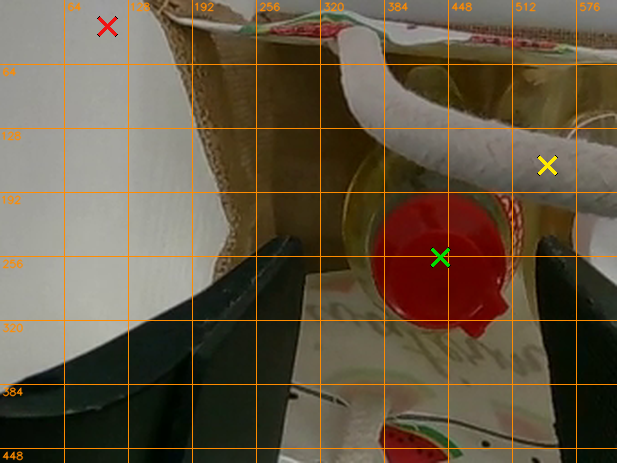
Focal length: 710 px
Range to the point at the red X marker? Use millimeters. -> 350
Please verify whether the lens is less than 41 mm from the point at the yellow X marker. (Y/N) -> N
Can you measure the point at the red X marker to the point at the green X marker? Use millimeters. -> 262
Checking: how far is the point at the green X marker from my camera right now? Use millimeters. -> 146
